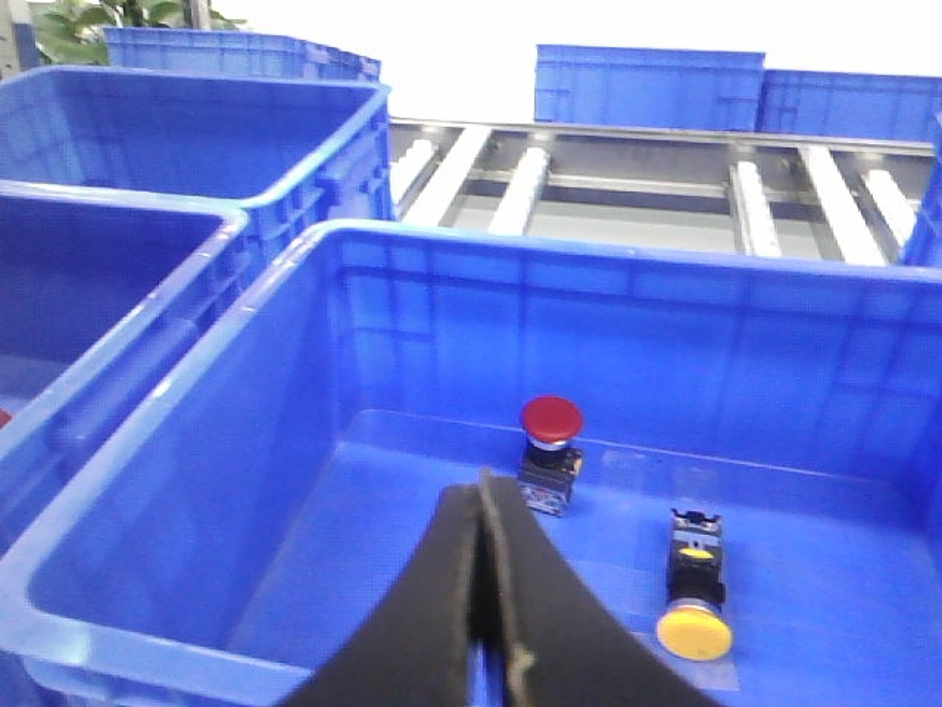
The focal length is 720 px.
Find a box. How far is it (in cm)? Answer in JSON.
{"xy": [256, 155], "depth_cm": 80.2}
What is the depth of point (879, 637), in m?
0.39
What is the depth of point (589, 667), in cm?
6.7
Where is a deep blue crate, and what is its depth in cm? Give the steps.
Position in the image: (688, 89)
Opposite edges: (536, 84), (758, 92)
Apparent size = √((758 − 536)² + (92 − 84)²) = 222 px
Physical size ≈ 34.7 cm
Depth = focal length × physical size / apparent size = 720 × 34.7 / 222 = 112.5 cm
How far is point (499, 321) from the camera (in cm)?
47.4
